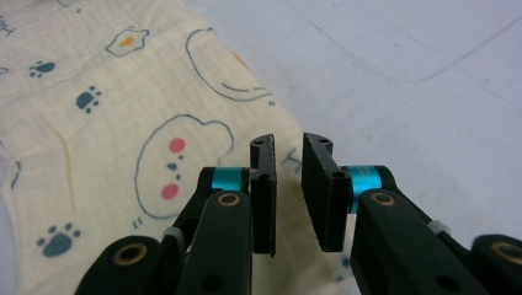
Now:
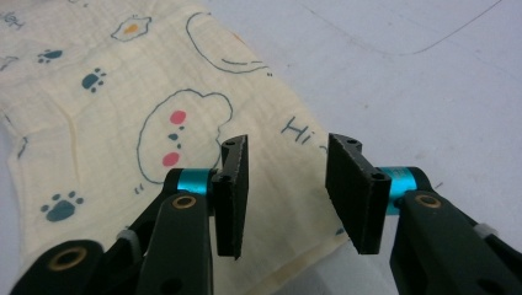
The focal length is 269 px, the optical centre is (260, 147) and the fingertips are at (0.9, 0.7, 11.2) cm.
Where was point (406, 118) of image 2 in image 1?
[410, 153]
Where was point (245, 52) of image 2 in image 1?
[247, 76]
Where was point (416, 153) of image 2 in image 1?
[419, 192]
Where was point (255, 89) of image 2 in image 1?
[256, 118]
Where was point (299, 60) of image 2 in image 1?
[302, 83]
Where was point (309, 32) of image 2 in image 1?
[313, 52]
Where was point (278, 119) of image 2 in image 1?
[279, 151]
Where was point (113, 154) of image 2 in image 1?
[111, 183]
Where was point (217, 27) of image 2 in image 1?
[218, 47]
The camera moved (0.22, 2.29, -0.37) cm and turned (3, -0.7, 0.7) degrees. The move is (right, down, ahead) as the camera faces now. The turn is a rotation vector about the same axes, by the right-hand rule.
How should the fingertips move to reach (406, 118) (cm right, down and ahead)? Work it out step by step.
Match in image 1: (410, 153)
Lens distortion: small
Corrected for the turn = (410, 153) rotated by (-3, 0.7, -0.7) degrees = (415, 165)
Disparity in y = 165 − 118 = 47 px
Pixels from centre = 165 − 147 = 18 px
Depth = (focal length × move down − pixels from centre × move ahead) ÷ disparity = (269 × 2.29 − 18 × (-0.37)) ÷ 47 = (616.01 − (-6.66)) ÷ 47 = 622.67 ÷ 47 = 13.2 cm
Right of the camera = (x − centre x) × depth ÷ focal length = (406 − 260) × 13.2 ÷ 269 = 7.2 cm
Down from the camera = (y − centre y) × depth ÷ focal length = (118 − 147) × 13.2 ÷ 269 = -1.4 cm
From the fingertips = (right, down, depth) − fingertips = (7.2, -1.4, 13.2) − (0.9, 0.7, 11.2) = (6.3, -2.1, 2.0) cm
If I closed now, would that point be between the fingertips? no
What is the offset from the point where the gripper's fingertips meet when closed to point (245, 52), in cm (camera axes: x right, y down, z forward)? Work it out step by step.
Match in image 1: (247, 76)
Lens distortion: small
Corrected for the turn = (247, 76) rotated by (-3, 0.7, -0.7) degrees = (250, 91)
Disparity in y = 91 − 52 = 39 px
Pixels from centre = 91 − 147 = -56 px
Depth = (focal length × move down − pixels from centre × move ahead) ÷ disparity = (269 × 2.29 − (-56) × (-0.37)) ÷ 39 = (616.01 − 20.72) ÷ 39 = 595.29 ÷ 39 = 15.3 cm
Right of the camera = (x − centre x) × depth ÷ focal length = (245 − 260) × 15.3 ÷ 269 = -0.9 cm
Down from the camera = (y − centre y) × depth ÷ focal length = (52 − 147) × 15.3 ÷ 269 = -5.4 cm
From the fingertips = (right, down, depth) − fingertips = (-0.9, -5.4, 15.3) − (0.9, 0.7, 11.2) = (-1.8, -6.1, 4.1) cm
If I closed now, would that point be between the fingertips? no
